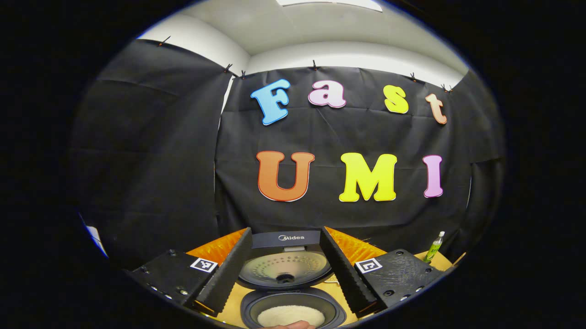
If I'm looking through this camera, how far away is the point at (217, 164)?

83 centimetres

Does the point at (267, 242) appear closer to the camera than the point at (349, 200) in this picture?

yes

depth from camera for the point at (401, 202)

68 centimetres

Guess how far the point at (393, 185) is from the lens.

72 centimetres

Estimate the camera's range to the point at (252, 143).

86 centimetres

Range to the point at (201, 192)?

74 centimetres

